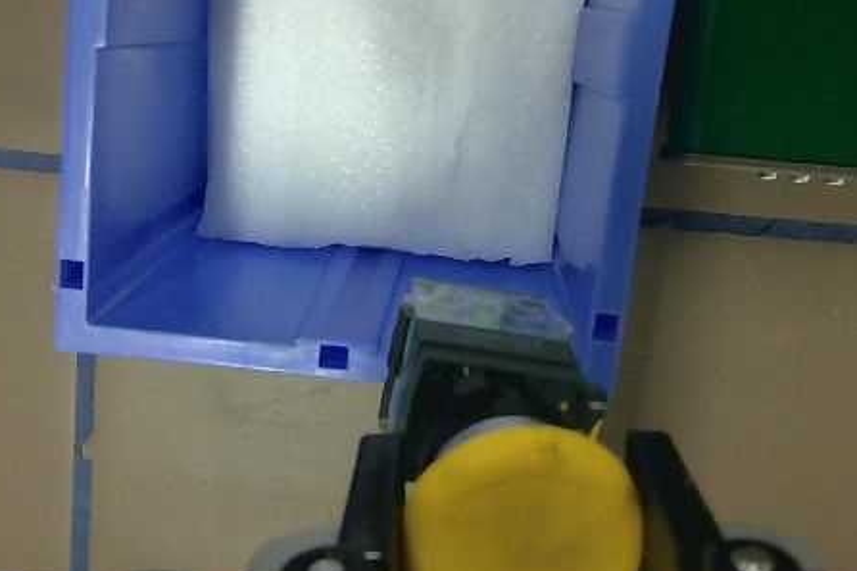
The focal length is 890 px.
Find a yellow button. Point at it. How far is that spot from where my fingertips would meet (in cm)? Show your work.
Where the fingertips would meet: pixel (512, 490), depth: about 16.0 cm
Yellow button: pixel (525, 518), depth: about 12.8 cm
Forward = object depth - fingertip depth = 12.8 - 16.0 = -3.2 cm
Right of the fingertips: about -0.1 cm
Down from the fingertips: about -0.8 cm
Distance = sqrt(forward^2 + right^2 + down^2) = sqrt((-3.2)^2 + (-0.1)^2 + (-0.8)^2) = 3.3 cm
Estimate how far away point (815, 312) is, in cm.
45.5
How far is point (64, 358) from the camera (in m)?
0.464
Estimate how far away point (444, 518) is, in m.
0.127
